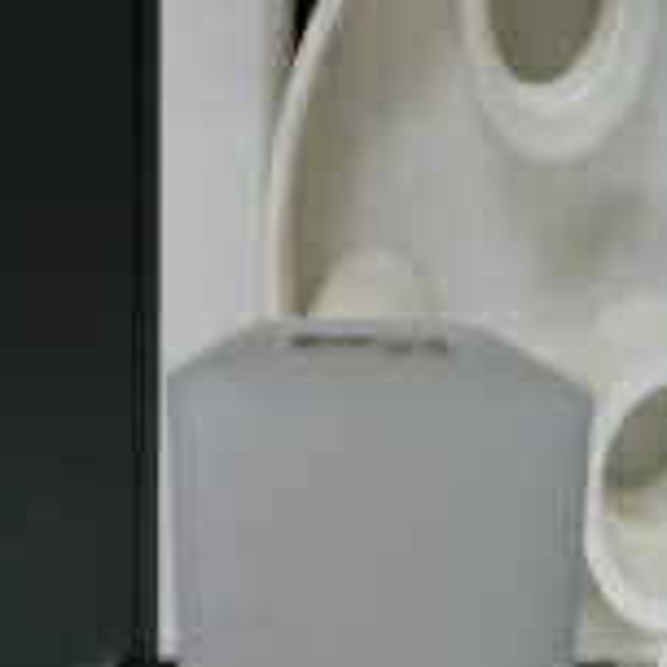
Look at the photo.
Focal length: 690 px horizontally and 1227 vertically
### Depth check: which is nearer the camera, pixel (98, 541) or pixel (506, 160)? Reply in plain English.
Comparing pixel (98, 541) with pixel (506, 160), the nearer to the camera is pixel (506, 160).

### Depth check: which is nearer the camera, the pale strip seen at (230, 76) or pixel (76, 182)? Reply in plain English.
Comparing the pale strip seen at (230, 76) with pixel (76, 182), the nearer to the camera is the pale strip seen at (230, 76).

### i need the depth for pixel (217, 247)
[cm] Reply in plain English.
The camera sees pixel (217, 247) at a depth of 13.8 cm.

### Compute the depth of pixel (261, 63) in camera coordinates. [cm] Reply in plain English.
Pixel (261, 63) sits 13.3 cm from the camera.

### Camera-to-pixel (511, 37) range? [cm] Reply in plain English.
Pixel (511, 37) lies at roughly 14.5 cm from the camera.

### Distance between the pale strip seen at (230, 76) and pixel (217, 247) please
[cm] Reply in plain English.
The 3D distance between the pale strip seen at (230, 76) and pixel (217, 247) comes to 1.9 cm.

